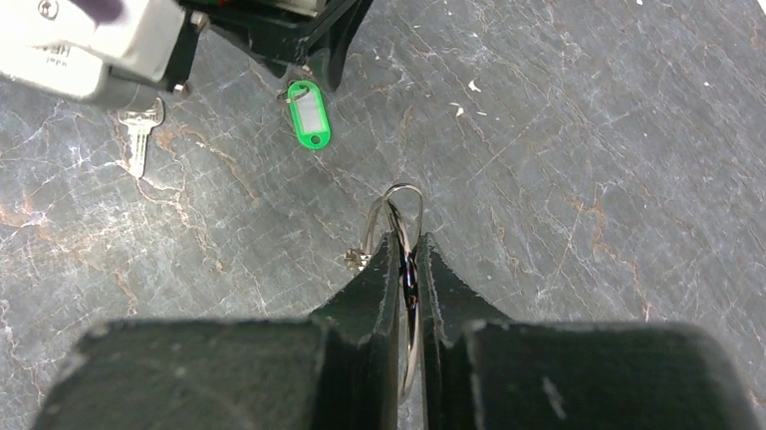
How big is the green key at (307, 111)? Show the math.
True span ≈ 4.9 cm
Edges: (299, 80), (318, 148)
Span in pixels = √((318 - 299)² + (148 - 80)²) = 71 px
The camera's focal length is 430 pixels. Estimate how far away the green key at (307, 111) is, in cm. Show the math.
Depth = focal length · true span / span in pixels = 430 · 4.9 / 71 = 29.7 cm
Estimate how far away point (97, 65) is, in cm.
10.6
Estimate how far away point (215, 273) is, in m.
0.25
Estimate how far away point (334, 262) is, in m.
0.27
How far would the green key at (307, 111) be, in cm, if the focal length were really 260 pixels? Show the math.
Depth = focal length · true span / span in pixels = 260 · 4.9 / 71 = 17.9 cm
